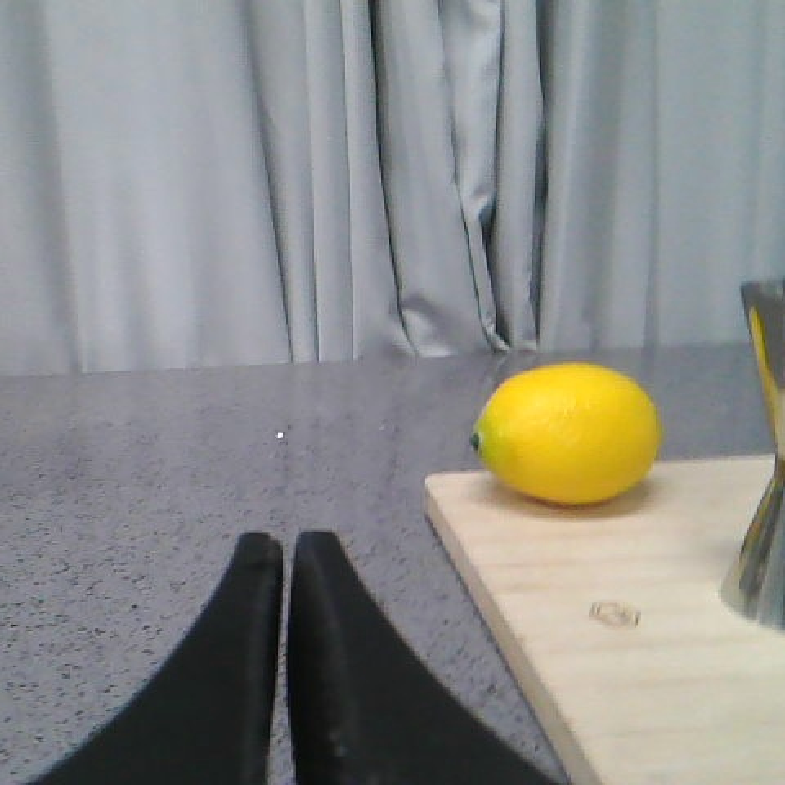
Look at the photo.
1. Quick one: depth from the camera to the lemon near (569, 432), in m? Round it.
The distance between the lens and the lemon near (569, 432) is 0.36 m.
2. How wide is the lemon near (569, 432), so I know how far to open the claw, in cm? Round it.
The real width of the lemon near (569, 432) is roughly 8 cm.
